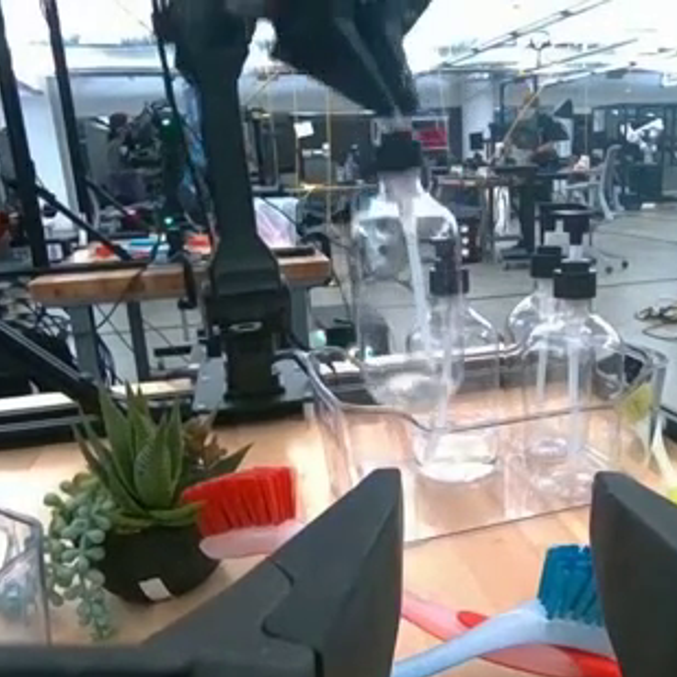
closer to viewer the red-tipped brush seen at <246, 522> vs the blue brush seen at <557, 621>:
blue brush
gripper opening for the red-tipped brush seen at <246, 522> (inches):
2.3
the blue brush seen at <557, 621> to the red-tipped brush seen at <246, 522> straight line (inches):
6.9
